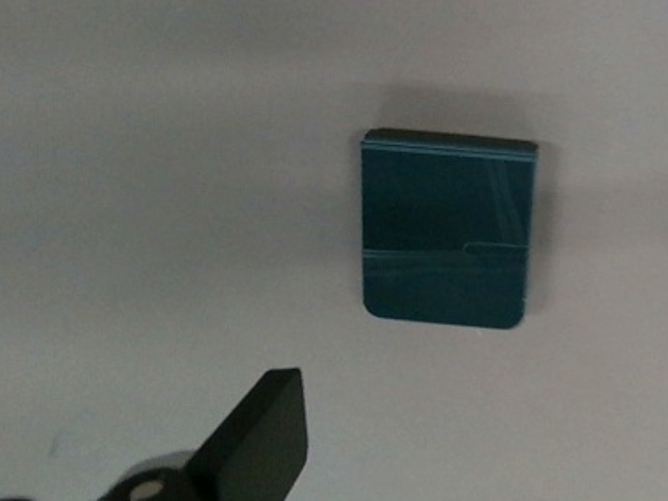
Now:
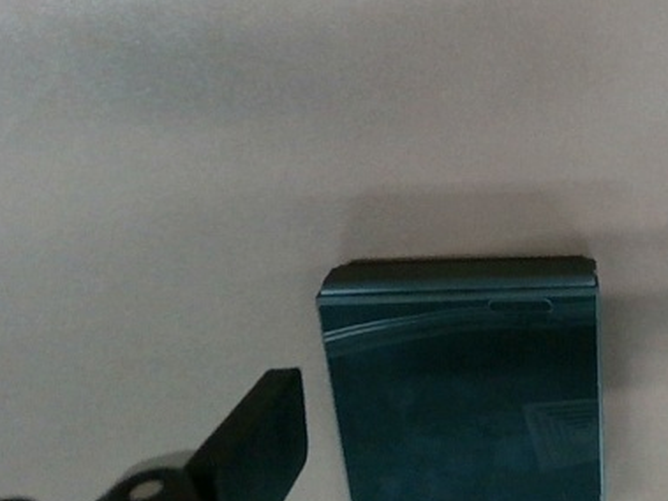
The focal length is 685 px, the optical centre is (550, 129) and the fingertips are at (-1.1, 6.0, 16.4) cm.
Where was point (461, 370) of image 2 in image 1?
[445, 202]
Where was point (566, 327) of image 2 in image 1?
[514, 179]
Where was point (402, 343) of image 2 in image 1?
[409, 180]
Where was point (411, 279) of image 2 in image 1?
[419, 141]
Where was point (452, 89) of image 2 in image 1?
[460, 25]
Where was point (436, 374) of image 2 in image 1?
[428, 203]
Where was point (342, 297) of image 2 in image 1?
[376, 145]
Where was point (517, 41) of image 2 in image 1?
[507, 1]
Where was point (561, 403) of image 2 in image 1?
[505, 232]
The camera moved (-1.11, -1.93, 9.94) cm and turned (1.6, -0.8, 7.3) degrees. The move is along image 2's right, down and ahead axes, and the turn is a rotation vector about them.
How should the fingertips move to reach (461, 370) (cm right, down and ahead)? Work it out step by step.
Same point in image 1: (445, 202)
Lens distortion: small
Without the rotation = (445, 202) rotated by (-1.6, 0.8, -7.3) degrees = (466, 233)
Shift in y = 233 - 370 = -137 px
Pixels from centre = 233 - 129 = 104 px
Depth = (focal length * move down - pixels from centre * move ahead) / shift = (685 * (-1.93) - 104 * 9.94) / (-137) = (-1322.05 - 1033.76) / (-137) = -2355.81 / (-137) = 17.2 cm
Right of the camera = (x - centre x) * depth / focal length = (461 - 550) * 17.2 / 685 = -2.2 cm
Down from the camera = (y - centre y) * depth / focal length = (370 - 129) * 17.2 / 685 = 6.1 cm
From the fingertips = (right, down, depth) - fingertips = (-2.2, 6.1, 17.2) - (-1.1, 6.0, 16.4) = (-1.1, 0.1, 0.8) cm
Between the fingers? maybe
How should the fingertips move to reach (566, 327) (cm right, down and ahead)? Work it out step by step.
Same point in image 1: (514, 179)
Lens distortion: small
Without the rotation = (514, 179) rotated by (-1.6, 0.8, -7.3) degrees = (531, 202)
Shift in y = 202 - 327 = -125 px
Pixels from centre = 202 - 129 = 73 px
Depth = (focal length * move down - pixels from centre * move ahead) / shift = (685 * (-1.93) - 73 * 9.94) / (-125) = (-1322.05 - 725.62) / (-125) = -2047.67 / (-125) = 16.4 cm
Right of the camera = (x - centre x) * depth / focal length = (566 - 550) * 16.4 / 685 = 0.4 cm
Down from the camera = (y - centre y) * depth / focal length = (327 - 129) * 16.4 / 685 = 4.7 cm
From the fingertips = (right, down, depth) - fingertips = (0.4, 4.7, 16.4) - (-1.1, 6.0, 16.4) = (1.5, -1.3, 0.0) cm
Between the fingers? maybe
